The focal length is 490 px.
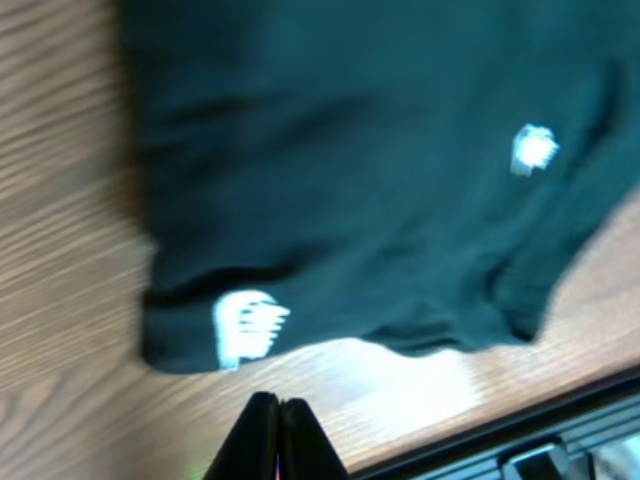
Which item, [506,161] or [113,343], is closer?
[506,161]

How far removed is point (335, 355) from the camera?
10.78 inches

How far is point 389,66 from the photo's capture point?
0.469 ft

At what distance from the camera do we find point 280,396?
0.942 feet

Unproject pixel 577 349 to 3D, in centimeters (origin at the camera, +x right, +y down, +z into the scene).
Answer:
(16.2, 7.0, 32.0)

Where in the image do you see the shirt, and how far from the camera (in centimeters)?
[399,151], 15.3 centimeters

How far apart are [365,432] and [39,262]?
0.763 ft

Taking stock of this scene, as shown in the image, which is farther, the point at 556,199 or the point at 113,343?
the point at 113,343

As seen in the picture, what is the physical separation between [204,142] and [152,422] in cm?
20.1

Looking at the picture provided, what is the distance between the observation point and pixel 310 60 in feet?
0.449

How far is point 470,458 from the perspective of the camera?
1.126 ft

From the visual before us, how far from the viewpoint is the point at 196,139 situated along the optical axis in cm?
14.1

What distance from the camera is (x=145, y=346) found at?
0.168 meters

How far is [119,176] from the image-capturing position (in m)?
0.180

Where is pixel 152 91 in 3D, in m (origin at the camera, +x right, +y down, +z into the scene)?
(-0.048, -0.043, 0.137)

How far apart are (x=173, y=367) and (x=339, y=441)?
0.198 m

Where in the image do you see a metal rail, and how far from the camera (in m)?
(582, 423), 0.342 m

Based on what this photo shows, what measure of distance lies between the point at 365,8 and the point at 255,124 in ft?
0.143

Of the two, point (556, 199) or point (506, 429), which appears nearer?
point (556, 199)
